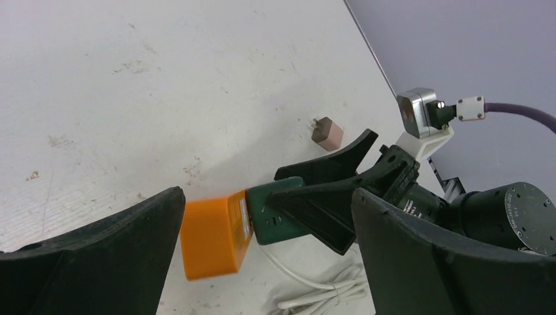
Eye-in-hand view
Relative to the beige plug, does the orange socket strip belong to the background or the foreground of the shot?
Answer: The foreground
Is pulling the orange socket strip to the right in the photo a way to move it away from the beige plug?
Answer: No
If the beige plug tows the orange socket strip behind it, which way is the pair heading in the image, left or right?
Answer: Right
